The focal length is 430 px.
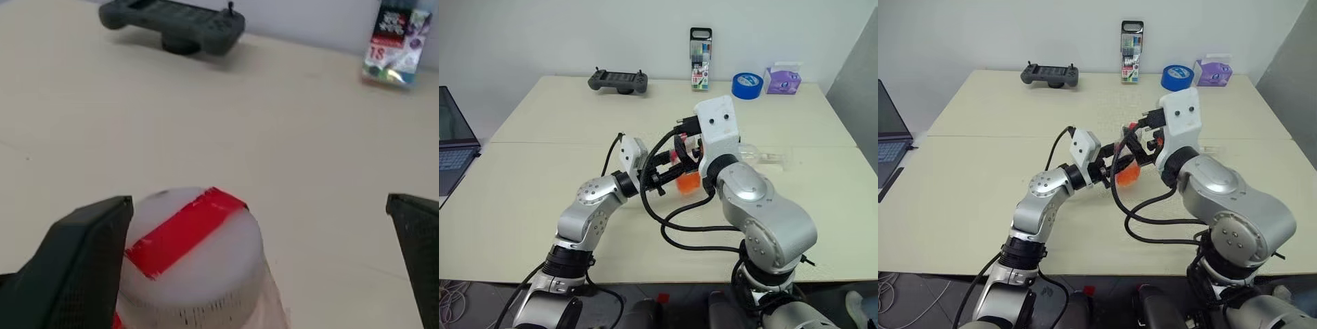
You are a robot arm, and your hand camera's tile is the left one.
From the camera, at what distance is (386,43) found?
54.1 cm

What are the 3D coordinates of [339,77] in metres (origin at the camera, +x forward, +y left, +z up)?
(0.584, -0.163, 0.119)

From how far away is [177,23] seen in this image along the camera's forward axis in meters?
0.575

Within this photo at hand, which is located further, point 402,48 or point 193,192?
point 402,48

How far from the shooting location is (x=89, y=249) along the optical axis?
0.237 ft

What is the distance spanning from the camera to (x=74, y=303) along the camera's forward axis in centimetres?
6.5

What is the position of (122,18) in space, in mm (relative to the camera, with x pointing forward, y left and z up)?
(600, 136, 206)

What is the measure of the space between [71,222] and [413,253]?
2.77 inches

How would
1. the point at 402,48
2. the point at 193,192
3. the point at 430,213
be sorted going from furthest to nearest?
the point at 402,48, the point at 193,192, the point at 430,213

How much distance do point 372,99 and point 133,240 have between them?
50.2 centimetres

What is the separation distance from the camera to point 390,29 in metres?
0.538

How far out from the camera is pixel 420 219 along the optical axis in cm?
8.8

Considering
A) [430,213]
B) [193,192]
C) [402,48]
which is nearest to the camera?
[430,213]

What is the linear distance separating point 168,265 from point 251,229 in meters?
0.023

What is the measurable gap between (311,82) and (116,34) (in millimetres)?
309

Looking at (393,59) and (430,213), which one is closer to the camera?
(430,213)

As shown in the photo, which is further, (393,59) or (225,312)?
(393,59)

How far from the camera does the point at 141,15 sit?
1.944ft

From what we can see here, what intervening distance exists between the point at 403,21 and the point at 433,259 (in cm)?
52.6

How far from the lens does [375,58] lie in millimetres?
548

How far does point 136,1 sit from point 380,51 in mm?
345

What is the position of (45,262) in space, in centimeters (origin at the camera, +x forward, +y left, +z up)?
(6.7, 2.7, -1.5)

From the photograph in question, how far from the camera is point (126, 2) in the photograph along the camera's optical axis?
0.615m
